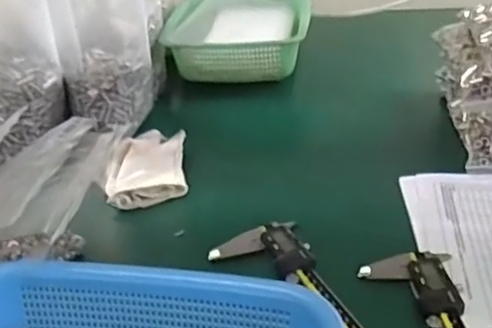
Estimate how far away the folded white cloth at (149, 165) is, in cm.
65.6
